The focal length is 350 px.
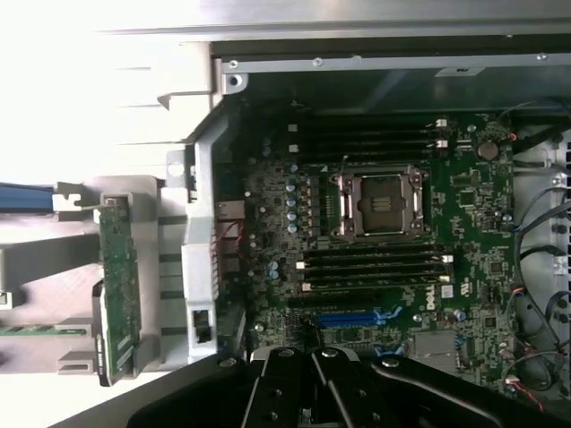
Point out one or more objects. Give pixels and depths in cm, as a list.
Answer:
- gpu (116,285): 30.9 cm

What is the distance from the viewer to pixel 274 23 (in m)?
0.38

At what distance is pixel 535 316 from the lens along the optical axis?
377mm

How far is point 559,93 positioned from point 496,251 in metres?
0.16

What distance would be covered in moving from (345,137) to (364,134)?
0.02 m

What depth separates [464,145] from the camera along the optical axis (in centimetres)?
36.4

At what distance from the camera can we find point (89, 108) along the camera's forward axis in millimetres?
372

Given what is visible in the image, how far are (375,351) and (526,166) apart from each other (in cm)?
25.8

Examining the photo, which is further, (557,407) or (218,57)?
(557,407)

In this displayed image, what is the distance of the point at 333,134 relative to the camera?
1.169ft

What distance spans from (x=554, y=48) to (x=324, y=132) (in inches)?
7.46

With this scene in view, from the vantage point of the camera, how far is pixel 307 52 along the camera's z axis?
0.21 metres

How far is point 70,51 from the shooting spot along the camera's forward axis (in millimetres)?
372

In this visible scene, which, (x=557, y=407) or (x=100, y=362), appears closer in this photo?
(x=100, y=362)

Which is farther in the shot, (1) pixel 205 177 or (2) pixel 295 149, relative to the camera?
(2) pixel 295 149

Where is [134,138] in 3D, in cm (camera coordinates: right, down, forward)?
(-16.0, -8.1, 37.4)

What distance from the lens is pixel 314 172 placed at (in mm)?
359

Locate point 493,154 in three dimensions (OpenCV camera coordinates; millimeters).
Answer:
(214, -61, 360)
